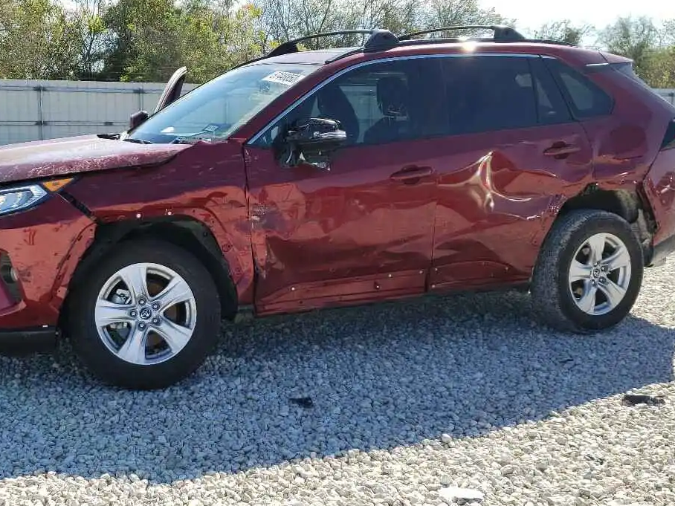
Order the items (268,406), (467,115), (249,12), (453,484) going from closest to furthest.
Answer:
(453,484) < (268,406) < (467,115) < (249,12)

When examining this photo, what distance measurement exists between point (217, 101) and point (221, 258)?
4.07 ft

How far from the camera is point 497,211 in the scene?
5.55 meters

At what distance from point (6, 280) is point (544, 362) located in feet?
10.4

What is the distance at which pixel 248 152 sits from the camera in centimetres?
478

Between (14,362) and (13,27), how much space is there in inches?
1139

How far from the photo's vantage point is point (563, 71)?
6.00 meters

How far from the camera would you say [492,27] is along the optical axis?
5972mm

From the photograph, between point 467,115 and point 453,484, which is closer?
point 453,484

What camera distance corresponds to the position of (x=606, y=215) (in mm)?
5913

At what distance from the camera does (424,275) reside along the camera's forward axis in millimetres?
5359

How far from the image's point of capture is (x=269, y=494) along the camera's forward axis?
358 cm

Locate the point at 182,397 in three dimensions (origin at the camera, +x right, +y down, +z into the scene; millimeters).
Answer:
(-824, 767, 4602)

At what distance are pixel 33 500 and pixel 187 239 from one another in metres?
1.72

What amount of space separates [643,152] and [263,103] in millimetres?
2715

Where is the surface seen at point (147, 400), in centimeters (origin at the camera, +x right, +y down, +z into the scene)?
(-99, 78, 452)

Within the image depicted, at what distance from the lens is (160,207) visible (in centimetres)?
450

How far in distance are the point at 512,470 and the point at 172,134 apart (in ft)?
8.98

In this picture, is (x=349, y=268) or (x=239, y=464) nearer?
(x=239, y=464)

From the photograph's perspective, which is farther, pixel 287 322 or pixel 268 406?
pixel 287 322

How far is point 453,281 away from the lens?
5.50 metres

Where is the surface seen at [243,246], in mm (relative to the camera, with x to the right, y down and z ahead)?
(-514, -37, 4746)

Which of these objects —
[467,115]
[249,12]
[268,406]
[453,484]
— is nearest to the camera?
[453,484]
